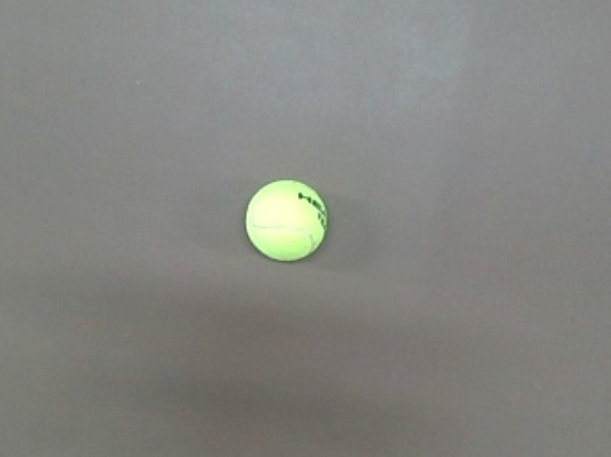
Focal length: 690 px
Prompt: How wide is the tennis ball at column 284, row 211 from the gripper's point of view?
(A) 30mm
(B) 64mm
Response: (B) 64mm

